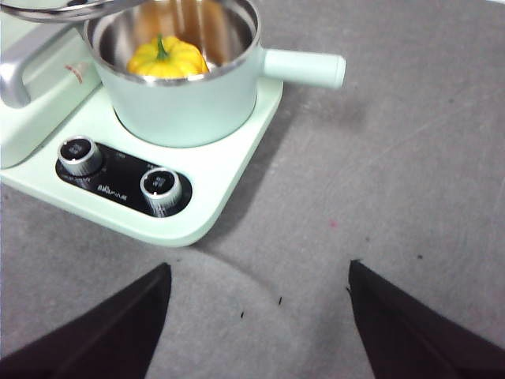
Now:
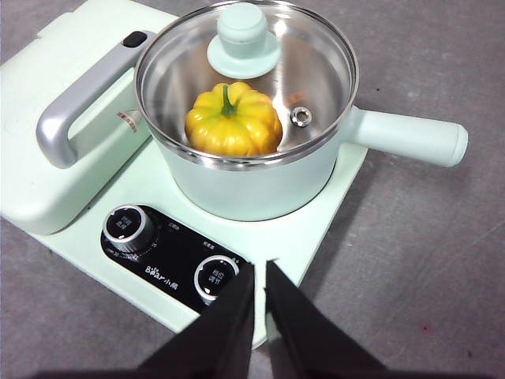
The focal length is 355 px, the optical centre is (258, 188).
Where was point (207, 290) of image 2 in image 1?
[152, 191]
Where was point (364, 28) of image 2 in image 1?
[280, 12]
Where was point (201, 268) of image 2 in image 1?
[146, 177]
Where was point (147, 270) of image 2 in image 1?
[99, 188]
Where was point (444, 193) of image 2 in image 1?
[346, 130]
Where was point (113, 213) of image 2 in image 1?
[65, 143]
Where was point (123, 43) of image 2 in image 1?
[67, 5]
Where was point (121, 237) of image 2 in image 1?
[74, 159]
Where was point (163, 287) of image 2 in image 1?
[115, 199]
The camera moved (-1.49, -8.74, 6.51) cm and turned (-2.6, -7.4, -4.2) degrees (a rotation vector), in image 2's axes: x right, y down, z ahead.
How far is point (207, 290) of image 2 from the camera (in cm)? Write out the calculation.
Match in image 1: (152, 191)
Lens distortion: small
Without the rotation = (152, 191) rotated by (2.6, 7.4, 4.2) degrees = (201, 169)
Shift in y = 169 - 290 = -121 px
Pixels from centre = 169 - 188 = -19 px
Depth = (focal length · move down - pixels from centre · move ahead) / shift = (355 · (-8.74) - (-19) · 6.51) / (-121) = (-3102.7 - (-123.69)) / (-121) = -2979.01 / (-121) = 24.6 cm
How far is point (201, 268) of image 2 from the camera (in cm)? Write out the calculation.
Match in image 1: (146, 177)
Lens distortion: small
Without the rotation = (146, 177) rotated by (2.6, 7.4, 4.2) degrees = (196, 155)
Shift in y = 155 - 268 = -113 px
Pixels from centre = 155 - 188 = -33 px
Depth = (focal length · move down - pixels from centre · move ahead) / shift = (355 · (-8.74) - (-33) · 6.51) / (-113) = (-3102.7 - (-214.83)) / (-113) = -2887.87 / (-113) = 25.6 cm
